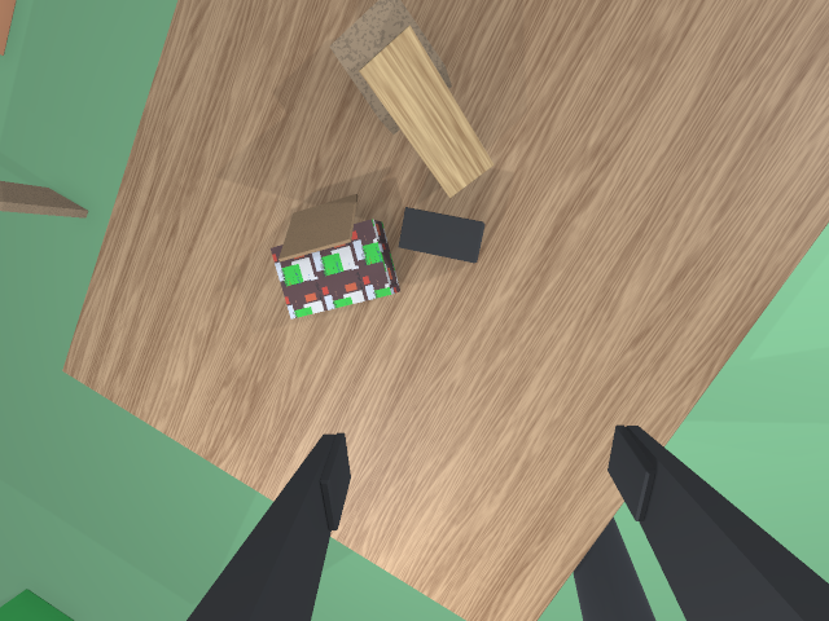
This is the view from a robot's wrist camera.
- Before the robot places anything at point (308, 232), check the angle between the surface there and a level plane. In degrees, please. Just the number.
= 46
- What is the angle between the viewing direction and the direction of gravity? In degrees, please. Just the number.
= 16
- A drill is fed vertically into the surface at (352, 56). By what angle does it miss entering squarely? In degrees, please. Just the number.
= 0
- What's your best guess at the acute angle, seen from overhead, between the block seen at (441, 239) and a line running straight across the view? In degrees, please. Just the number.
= 11
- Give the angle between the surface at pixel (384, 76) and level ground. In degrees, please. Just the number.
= 31
